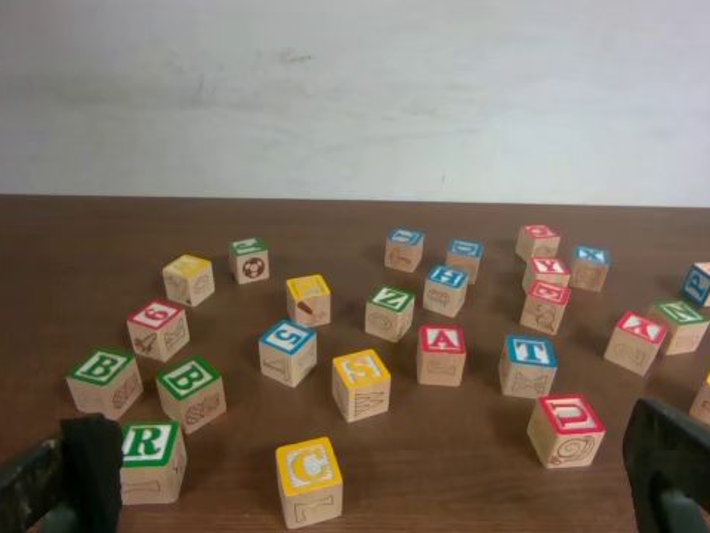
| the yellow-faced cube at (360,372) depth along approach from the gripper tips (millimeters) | 177 |
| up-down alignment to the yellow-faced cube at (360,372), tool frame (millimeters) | 124 down |
